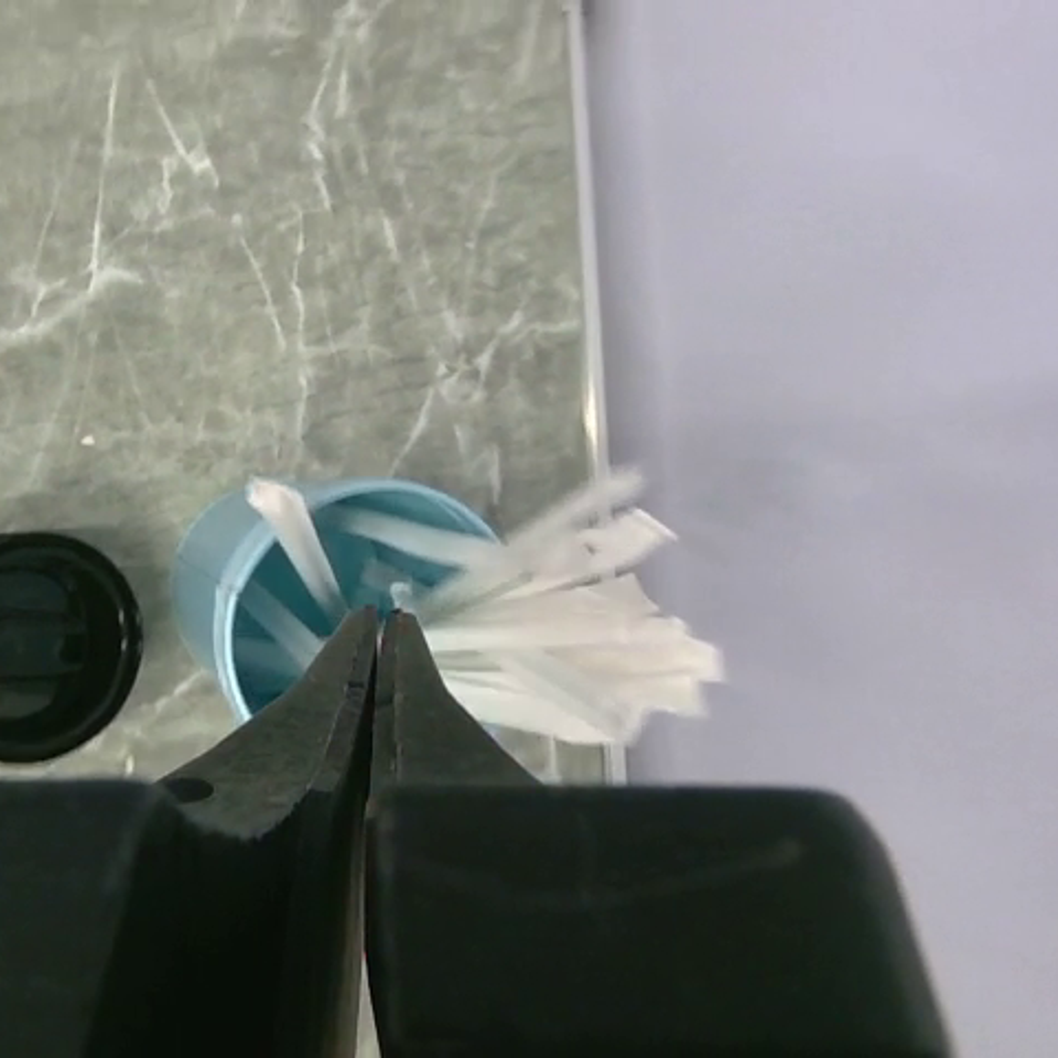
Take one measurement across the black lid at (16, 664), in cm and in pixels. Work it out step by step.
Real size ~ 8.9 cm
Edge pixels: (16, 534), (16, 761)
Size in the image = 761 - 534 = 227 px
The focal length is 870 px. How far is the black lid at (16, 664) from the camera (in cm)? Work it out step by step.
Distance from the camera = focal length * real size / size in the image = 870 * 8.9 / 227 = 34.1 cm
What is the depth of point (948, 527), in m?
0.34
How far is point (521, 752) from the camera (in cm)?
48.8
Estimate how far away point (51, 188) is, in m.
0.39
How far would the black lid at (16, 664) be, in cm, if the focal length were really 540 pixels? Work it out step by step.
Distance from the camera = focal length * real size / size in the image = 540 * 8.9 / 227 = 21.2 cm
